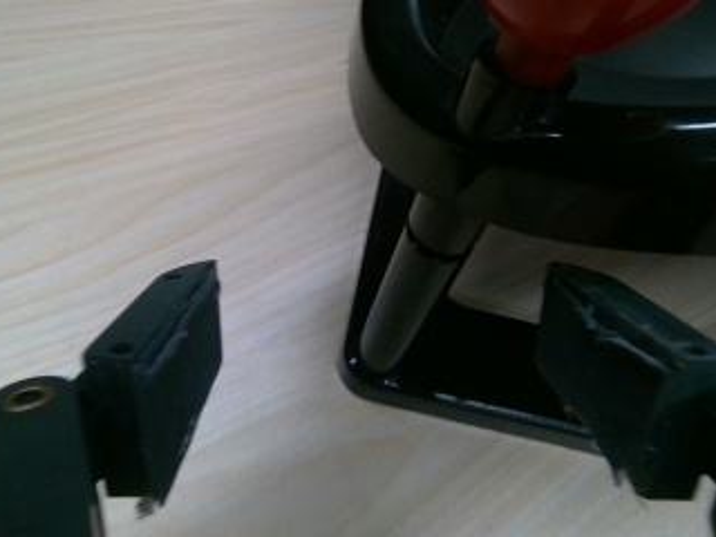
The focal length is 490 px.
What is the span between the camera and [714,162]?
7.5cm

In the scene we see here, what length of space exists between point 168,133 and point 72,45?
8.5 centimetres

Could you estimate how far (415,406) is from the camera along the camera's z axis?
16.3 centimetres

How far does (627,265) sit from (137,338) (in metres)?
0.215

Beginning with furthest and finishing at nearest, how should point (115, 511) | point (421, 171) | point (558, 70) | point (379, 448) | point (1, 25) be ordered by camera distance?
1. point (1, 25)
2. point (379, 448)
3. point (115, 511)
4. point (421, 171)
5. point (558, 70)

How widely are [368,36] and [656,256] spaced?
19.0 cm

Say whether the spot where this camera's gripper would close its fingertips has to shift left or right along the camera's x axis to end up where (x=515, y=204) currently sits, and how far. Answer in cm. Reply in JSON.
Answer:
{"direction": "right", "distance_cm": 2.3}

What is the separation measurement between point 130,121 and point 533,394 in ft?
0.676

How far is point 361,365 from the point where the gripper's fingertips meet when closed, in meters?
0.057

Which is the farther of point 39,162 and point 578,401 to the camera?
point 39,162

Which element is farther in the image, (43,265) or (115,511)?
(43,265)

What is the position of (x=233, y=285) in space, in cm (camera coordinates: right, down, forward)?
(-4.7, 0.6, 18.1)

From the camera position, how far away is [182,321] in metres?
0.081

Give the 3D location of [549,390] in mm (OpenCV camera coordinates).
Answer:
(66, 42, 170)

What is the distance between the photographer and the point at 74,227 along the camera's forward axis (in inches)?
7.23

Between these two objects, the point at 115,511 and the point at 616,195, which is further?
the point at 115,511

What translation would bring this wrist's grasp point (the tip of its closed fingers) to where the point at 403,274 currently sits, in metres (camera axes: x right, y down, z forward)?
(0.006, -0.006, 0.003)

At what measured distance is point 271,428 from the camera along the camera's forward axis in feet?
0.506

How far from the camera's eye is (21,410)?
0.060 m

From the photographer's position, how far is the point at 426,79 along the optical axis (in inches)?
3.59

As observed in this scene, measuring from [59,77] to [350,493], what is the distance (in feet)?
0.761

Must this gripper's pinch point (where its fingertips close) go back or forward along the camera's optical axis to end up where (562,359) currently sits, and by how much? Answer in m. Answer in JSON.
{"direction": "back", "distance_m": 0.022}

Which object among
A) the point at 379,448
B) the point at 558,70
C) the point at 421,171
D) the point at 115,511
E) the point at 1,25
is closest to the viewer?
the point at 558,70

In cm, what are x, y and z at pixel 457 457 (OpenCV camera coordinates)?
(3.2, 6.2, 15.9)

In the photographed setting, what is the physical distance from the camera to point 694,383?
0.065 meters

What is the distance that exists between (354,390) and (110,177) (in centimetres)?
13.5

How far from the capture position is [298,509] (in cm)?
14.2
